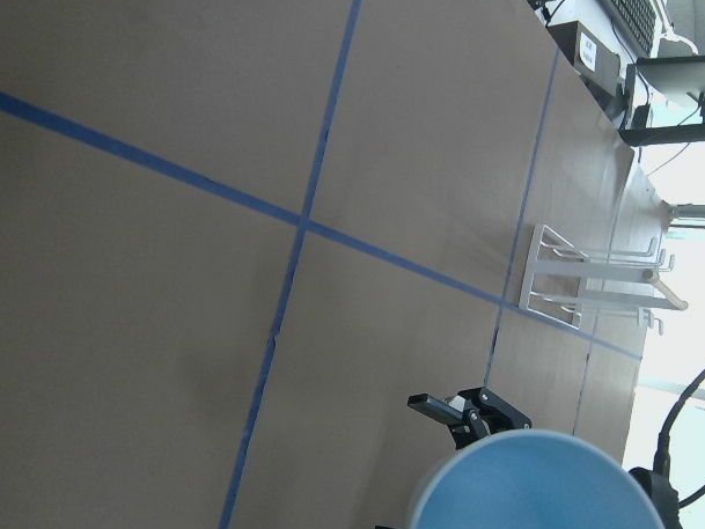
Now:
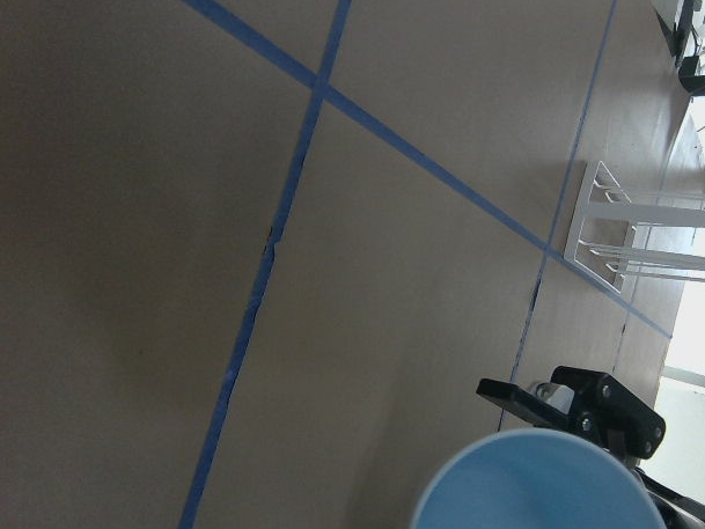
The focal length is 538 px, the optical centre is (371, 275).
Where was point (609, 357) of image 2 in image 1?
[575, 382]
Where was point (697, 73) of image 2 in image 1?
[648, 124]
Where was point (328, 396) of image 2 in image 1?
[320, 442]
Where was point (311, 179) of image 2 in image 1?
[300, 287]
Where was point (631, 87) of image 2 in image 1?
[572, 156]
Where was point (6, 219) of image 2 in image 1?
[104, 350]
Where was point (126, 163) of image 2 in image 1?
[175, 301]
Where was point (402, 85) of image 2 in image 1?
[365, 205]
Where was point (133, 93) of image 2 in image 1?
[178, 256]
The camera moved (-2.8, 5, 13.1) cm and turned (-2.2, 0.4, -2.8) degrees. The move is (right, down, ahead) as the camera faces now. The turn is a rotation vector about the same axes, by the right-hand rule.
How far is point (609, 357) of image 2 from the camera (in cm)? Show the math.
Match in image 1: (575, 382)
Lens distortion: small
Corrected for the turn = (575, 382) rotated by (2.2, -0.4, 2.8) degrees = (564, 370)
Disparity in x = 564 - 609 = -45 px
Pixels from centre = 564 - 371 = 193 px
Depth = (focal length * move right - pixels from centre * move ahead) / disparity = (538 * (-2.8) - 193 * 13.1) / (-45) = (-1506.4 - 2528.3) / (-45) = -4034.7 / (-45) = 89.7 cm
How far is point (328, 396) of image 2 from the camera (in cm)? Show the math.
Match in image 1: (320, 442)
Lens distortion: small
Corrected for the turn = (320, 442) rotated by (2.2, -0.4, 2.8) degrees = (309, 417)
Disparity in y = 417 - 396 = 21 px
Pixels from centre = 417 - 275 = 142 px
Depth = (focal length * move down - pixels from centre * move ahead) / disparity = (538 * 5 - 142 * 13.1) / 21 = (2690 - 1860.2) / 21 = 829.8 / 21 = 39.5 cm
